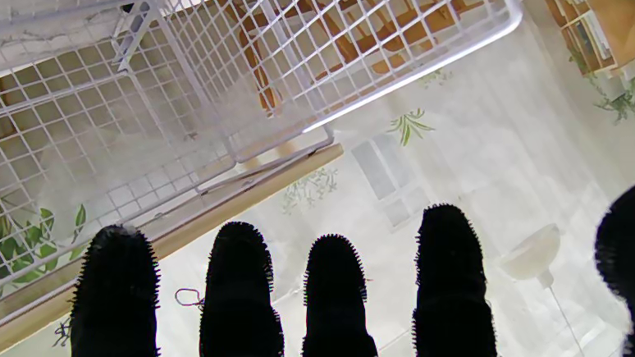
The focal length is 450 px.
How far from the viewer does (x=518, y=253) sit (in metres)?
0.765

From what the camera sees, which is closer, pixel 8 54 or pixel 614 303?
pixel 8 54

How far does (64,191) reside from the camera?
638 millimetres

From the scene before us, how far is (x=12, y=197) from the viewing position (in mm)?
629

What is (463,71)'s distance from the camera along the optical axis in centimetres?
80.7

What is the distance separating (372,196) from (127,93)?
402 mm

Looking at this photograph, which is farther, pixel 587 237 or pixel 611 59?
pixel 611 59

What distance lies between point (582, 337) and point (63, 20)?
35.14 inches

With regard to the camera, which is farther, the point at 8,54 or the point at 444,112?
the point at 444,112

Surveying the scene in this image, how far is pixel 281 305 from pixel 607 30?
881mm

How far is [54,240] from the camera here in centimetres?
62.4

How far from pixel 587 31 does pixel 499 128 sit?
341 mm

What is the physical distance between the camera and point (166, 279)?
0.643 meters

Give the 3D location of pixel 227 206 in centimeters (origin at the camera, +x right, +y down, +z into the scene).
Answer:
(-4.5, 1.4, 23.1)

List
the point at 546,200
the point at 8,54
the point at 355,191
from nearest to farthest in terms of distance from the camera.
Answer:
the point at 8,54 < the point at 355,191 < the point at 546,200

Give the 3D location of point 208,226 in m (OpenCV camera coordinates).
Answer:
(-0.053, 0.024, 0.223)

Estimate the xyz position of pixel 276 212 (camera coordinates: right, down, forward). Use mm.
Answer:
(-62, 52, 688)

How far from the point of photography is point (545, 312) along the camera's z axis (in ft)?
2.499

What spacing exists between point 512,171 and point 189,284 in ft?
1.887

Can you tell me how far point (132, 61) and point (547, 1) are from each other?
0.807 meters

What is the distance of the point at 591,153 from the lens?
0.851 metres

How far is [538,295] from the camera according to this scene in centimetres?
76.3

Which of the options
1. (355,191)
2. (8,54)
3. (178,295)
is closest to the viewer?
(8,54)
